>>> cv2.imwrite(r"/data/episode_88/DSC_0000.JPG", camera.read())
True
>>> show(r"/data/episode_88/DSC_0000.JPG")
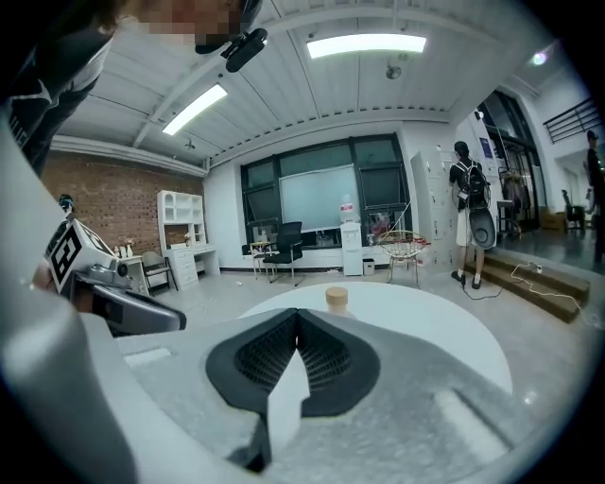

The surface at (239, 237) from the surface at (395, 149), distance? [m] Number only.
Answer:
3.83
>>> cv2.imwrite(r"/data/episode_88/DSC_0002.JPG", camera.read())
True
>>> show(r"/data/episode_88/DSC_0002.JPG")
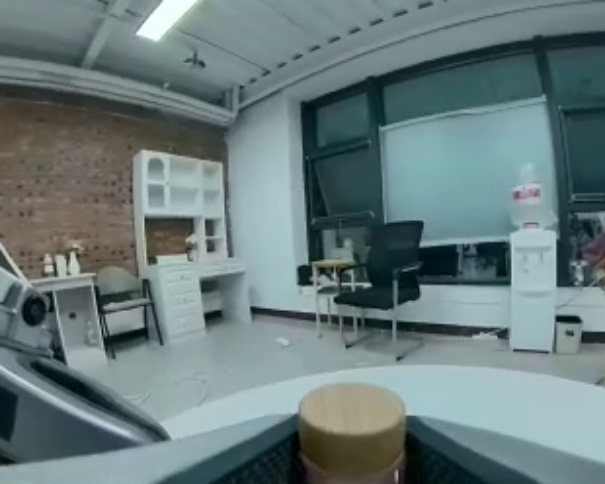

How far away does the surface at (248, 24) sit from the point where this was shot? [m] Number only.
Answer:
2.49
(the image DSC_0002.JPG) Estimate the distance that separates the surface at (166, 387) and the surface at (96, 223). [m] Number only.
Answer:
1.91
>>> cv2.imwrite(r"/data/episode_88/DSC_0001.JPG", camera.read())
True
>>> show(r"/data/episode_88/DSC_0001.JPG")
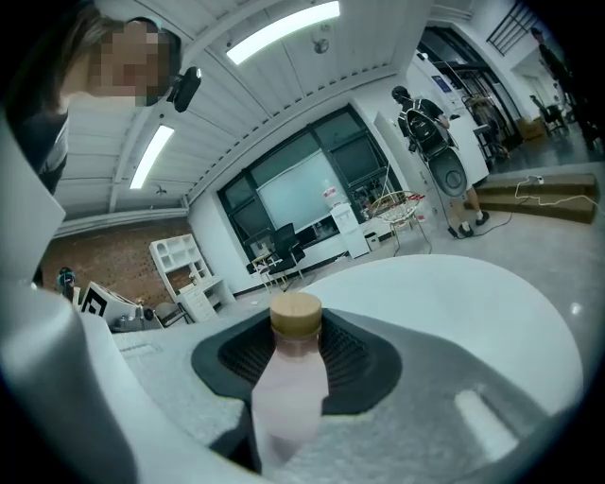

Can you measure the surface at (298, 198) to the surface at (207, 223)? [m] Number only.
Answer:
2.29
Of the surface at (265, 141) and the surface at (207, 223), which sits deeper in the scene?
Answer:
surface at (207, 223)
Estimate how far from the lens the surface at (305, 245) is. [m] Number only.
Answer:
2.96
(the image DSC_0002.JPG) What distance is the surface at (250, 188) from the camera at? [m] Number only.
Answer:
3.72
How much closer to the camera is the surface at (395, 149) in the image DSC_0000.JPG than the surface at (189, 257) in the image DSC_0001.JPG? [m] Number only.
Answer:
0.50
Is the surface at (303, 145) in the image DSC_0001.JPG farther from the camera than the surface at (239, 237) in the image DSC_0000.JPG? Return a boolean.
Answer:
False
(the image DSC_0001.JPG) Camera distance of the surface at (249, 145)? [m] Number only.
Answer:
2.44
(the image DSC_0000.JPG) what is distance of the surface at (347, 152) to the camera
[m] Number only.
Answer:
2.63
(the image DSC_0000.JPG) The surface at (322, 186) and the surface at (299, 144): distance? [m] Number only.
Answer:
1.05
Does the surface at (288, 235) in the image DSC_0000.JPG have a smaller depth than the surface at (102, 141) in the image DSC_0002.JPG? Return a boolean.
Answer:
True
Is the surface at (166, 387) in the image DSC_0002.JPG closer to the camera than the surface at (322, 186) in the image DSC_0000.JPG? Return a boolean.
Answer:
True
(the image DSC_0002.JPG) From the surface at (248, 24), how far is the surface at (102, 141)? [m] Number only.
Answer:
1.85
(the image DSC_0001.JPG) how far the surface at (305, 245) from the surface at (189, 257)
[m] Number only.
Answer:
2.63
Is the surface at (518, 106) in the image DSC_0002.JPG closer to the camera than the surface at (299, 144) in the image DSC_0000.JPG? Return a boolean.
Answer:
True
